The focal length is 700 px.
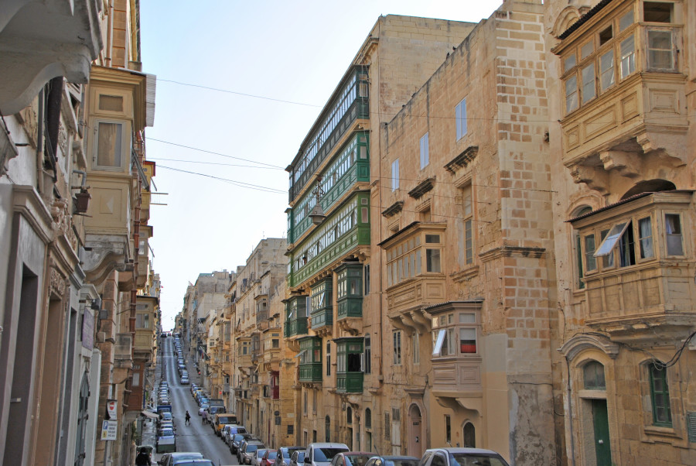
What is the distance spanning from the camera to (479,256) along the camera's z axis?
20.6m

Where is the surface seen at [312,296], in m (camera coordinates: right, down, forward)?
(-2.10, 3.72, 40.59)

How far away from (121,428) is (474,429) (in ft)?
55.4

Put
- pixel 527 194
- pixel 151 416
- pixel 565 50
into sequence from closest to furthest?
pixel 565 50 → pixel 527 194 → pixel 151 416

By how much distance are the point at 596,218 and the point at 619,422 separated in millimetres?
4187

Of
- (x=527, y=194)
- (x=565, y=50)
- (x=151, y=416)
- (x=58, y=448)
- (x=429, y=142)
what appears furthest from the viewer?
(x=151, y=416)

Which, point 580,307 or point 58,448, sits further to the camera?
point 580,307

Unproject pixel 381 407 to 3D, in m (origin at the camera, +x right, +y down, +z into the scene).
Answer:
(1.40, 7.26, 28.98)

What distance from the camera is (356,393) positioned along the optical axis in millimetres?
31766

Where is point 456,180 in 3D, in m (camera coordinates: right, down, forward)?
(3.51, -1.69, 22.47)

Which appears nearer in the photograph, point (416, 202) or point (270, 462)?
point (416, 202)

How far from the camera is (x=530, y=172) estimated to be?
2017cm

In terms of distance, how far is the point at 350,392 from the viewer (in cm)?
3188

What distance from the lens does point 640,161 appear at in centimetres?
1386

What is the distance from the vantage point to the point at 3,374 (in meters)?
7.28

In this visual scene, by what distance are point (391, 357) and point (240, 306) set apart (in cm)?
5336

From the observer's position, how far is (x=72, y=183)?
12609 mm

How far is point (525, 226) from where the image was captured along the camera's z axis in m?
19.9

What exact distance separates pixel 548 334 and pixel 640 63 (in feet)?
29.2

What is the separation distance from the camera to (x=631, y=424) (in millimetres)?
13961

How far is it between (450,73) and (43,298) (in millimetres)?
17037

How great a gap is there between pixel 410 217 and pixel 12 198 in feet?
65.1

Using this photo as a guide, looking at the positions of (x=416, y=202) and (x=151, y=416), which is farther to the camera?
(x=151, y=416)
